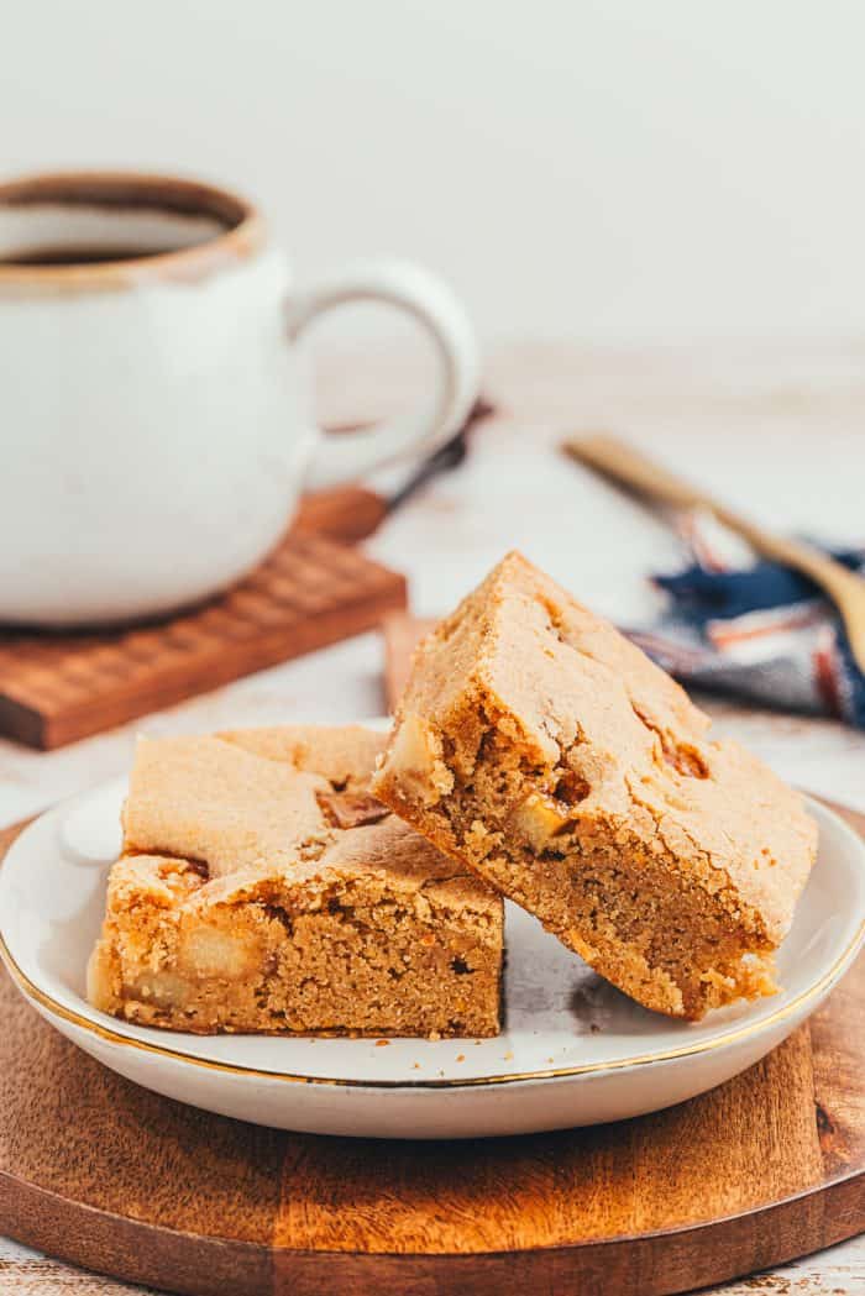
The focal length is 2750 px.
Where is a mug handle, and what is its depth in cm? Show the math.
Position in the image: (449, 372)
Endpoints: (389, 460), (402, 263)
Apparent span = sqrt((402 - 389)^2 + (460 - 263)^2) = 197 px
Physical span: about 4.4 cm
Distance = focal length * physical span / apparent span = 2750 * 4.4 / 197 = 61.4 cm
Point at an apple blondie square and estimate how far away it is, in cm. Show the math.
Position in the image: (598, 795)
Endpoints: (430, 635), (774, 977)
Apparent span = sqrt((774 - 430)^2 + (977 - 635)^2) = 485 px
Physical span: about 7.4 cm
Distance = focal length * physical span / apparent span = 2750 * 7.4 / 485 = 42.0 cm
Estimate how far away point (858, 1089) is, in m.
0.433
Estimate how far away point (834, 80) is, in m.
0.852
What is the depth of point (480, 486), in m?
0.750
